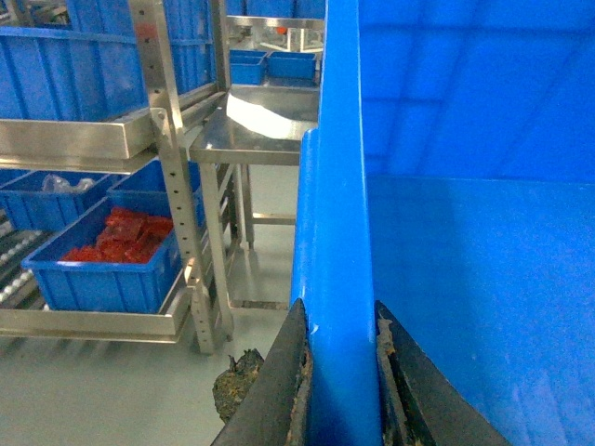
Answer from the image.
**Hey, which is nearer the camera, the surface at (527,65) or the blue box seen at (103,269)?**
The surface at (527,65).

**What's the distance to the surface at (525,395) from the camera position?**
About 22.5 centimeters.

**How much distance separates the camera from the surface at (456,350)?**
About 23.8 centimeters.

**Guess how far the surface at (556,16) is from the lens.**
About 19.1 centimeters.

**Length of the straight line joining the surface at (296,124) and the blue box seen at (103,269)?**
About 67.5 centimeters.

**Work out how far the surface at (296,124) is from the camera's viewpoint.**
About 114.1 centimeters.

